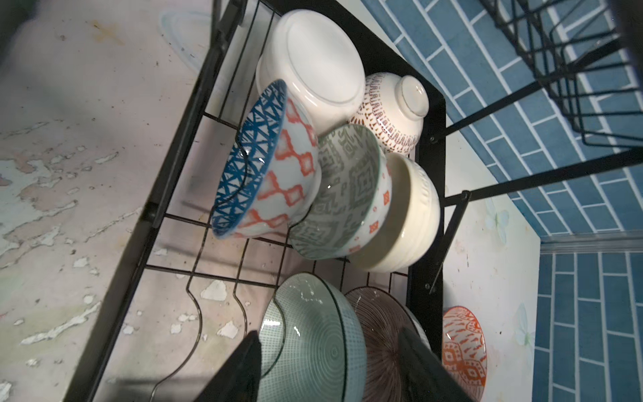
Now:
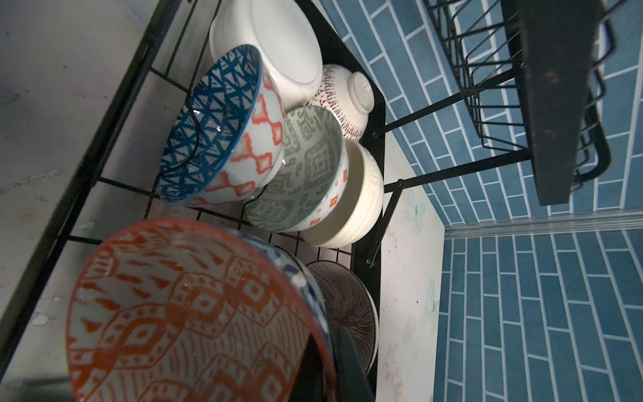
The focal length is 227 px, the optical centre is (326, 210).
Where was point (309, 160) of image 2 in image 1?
[354, 179]
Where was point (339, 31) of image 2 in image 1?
[390, 34]
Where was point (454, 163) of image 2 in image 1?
[550, 160]
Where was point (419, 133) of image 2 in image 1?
[496, 128]
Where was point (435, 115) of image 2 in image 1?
[517, 104]
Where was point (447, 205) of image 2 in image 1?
[543, 211]
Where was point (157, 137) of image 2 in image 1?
[215, 172]
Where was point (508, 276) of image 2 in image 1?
out of view
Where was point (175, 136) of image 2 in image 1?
[228, 170]
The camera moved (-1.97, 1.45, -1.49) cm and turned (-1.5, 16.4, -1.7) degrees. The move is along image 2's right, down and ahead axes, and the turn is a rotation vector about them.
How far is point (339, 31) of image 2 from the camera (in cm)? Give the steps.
In image 1: (390, 34)
Lens distortion: small, but non-square pixels can throw off triangulation
Depth by eye ~ 45.4 cm
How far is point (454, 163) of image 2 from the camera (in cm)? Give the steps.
In image 1: (550, 160)
Lens distortion: small
Without the rotation = (550, 160) rotated by (1.5, -16.4, 1.7) degrees = (450, 169)
Shift in y = 169 - 163 = 6 px, too small to triangulate
Depth by eye ~ 59.7 cm
